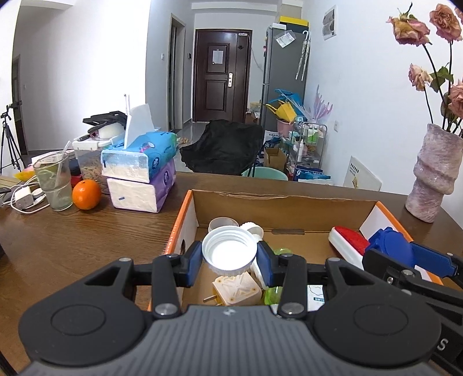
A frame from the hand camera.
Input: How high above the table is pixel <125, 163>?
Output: 98 millimetres.
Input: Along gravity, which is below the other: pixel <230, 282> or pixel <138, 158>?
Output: Pixel <230, 282>.
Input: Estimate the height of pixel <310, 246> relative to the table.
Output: 0 millimetres.
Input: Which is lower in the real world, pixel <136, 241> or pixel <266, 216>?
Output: Pixel <136, 241>.
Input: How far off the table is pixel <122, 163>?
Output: 98 millimetres.
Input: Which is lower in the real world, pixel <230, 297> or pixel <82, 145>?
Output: Pixel <230, 297>.
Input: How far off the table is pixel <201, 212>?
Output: 33 millimetres.
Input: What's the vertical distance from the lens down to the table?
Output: 231 millimetres.
